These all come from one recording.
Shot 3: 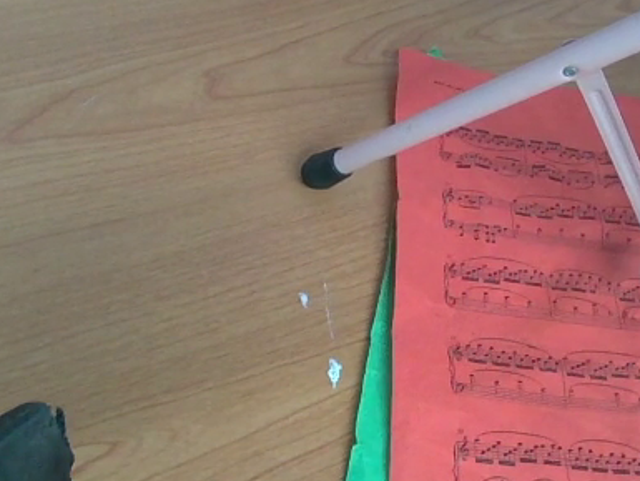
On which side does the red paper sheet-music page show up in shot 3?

right

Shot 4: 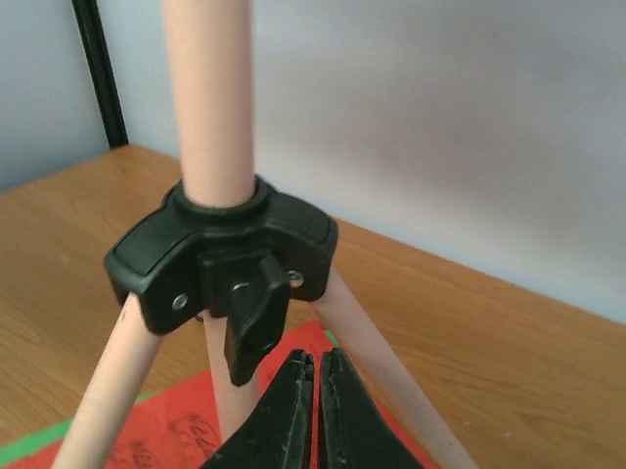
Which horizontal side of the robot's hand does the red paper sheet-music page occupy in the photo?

left

